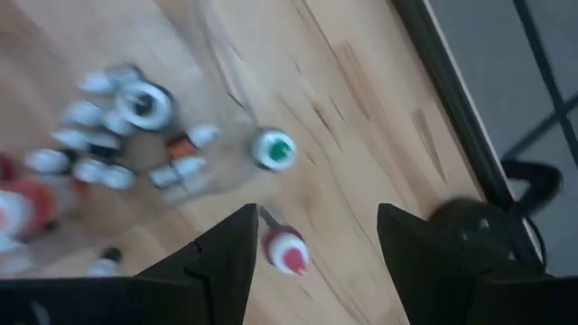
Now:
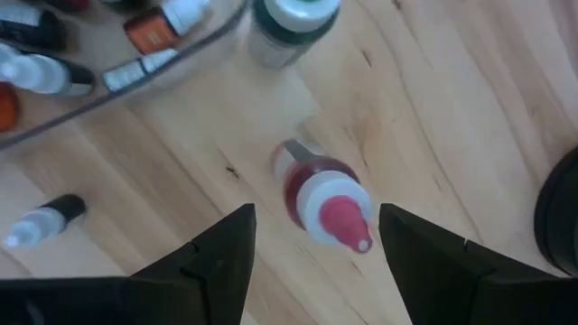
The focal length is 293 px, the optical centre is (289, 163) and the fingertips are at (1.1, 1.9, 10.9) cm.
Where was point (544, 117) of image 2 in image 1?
[418, 190]
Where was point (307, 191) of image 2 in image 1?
[275, 245]
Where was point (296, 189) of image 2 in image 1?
[269, 243]
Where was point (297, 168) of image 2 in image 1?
[269, 232]
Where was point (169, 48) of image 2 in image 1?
[192, 157]
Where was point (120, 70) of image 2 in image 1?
[160, 171]
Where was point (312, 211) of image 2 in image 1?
[277, 256]
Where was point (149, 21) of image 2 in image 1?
[179, 141]
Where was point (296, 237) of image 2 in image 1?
[268, 272]
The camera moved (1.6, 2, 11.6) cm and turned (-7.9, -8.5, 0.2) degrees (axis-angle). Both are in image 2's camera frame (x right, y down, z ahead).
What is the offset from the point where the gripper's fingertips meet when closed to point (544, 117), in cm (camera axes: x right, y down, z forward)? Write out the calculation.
In image 1: (418, 190)
Lens distortion: small
With the camera's turn undone = (418, 190) rotated by (7.9, 8.5, -0.2) degrees = (473, 149)
Shift in x = 473 − 544 = -71 px
Pixels from centre = 473 − 289 = 184 px
Depth = (focal length × move right − pixels from centre × move ahead) / shift = (293 × 1.6 − 184 × 11.6) / (-71) = (468.8 − 2134.4) / (-71) = -1665.6 / (-71) = 23.5 cm
Right of the camera ≈ 20.7 cm
Down from the camera ≈ -3.7 cm
Offset = (right, down, depth) − fingertips = (20.7, -3.7, 23.5) − (1.1, 1.9, 10.9) = (19.6, -5.6, 12.6) cm
Would closing now pinch that exact spot? no
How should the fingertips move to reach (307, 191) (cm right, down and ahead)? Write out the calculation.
In image 1: (275, 245)
Lens distortion: small, but the point shifts too little to triangulate reliably
Estimated depth ≈ 11.6 cm
Right of the camera = (x − centre x) × depth / focal length = (307 − 289) × 11.6 / 293 = 0.7 cm
Down from the camera = (y − centre y) × depth / focal length = (191 − 163) × 11.6 / 293 = 1.1 cm
Offset = (right, down, depth) − fingertips = (0.7, 1.1, 11.6) − (1.1, 1.9, 10.9) = (-0.4, -0.8, 0.7) cm
Would closing now pinch that exact spot? maybe
